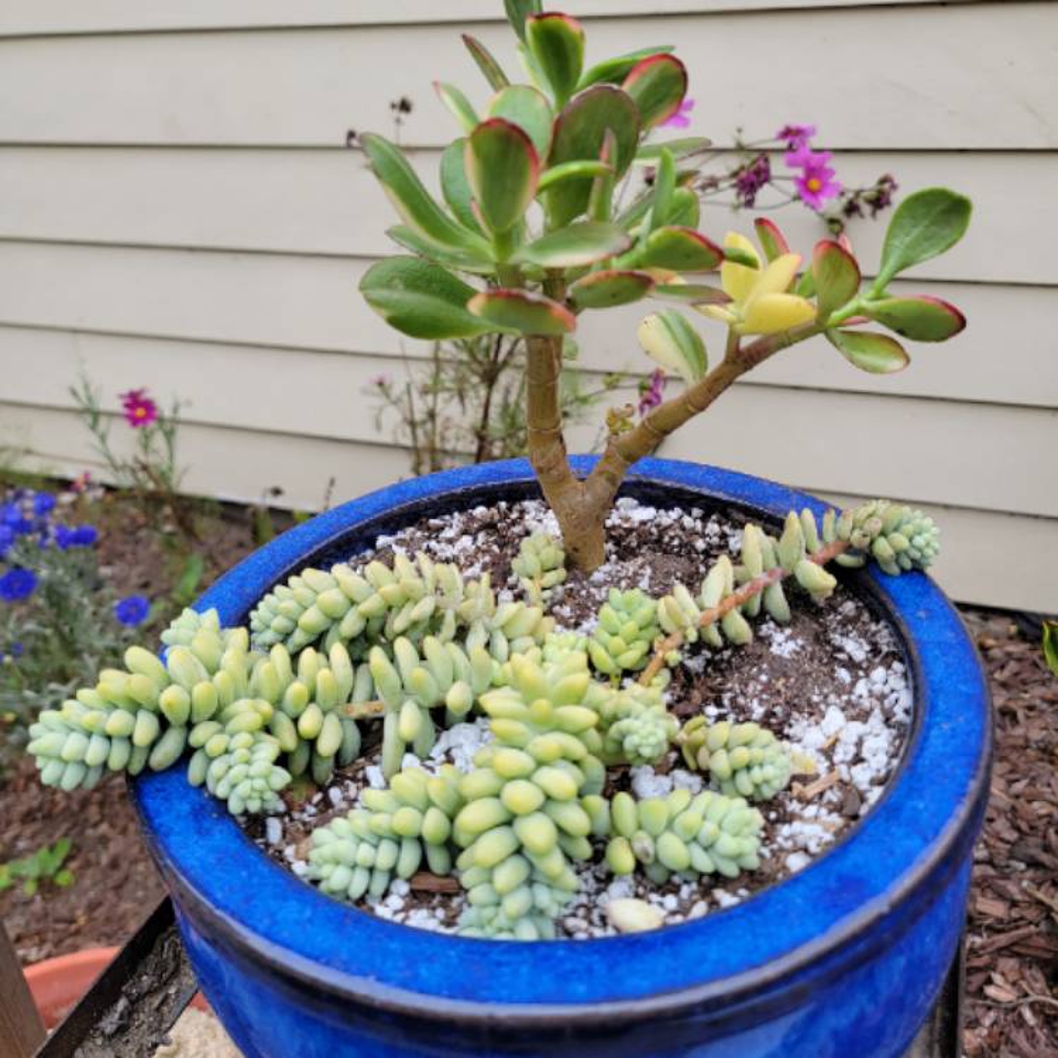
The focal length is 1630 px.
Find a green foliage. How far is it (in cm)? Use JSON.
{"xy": [737, 758], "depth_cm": 68.2}
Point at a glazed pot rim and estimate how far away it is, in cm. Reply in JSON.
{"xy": [598, 965], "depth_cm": 59.5}
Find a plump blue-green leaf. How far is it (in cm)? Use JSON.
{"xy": [588, 144], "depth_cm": 67.8}
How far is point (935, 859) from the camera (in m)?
0.62
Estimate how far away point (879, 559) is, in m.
0.78
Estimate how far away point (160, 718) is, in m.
0.71
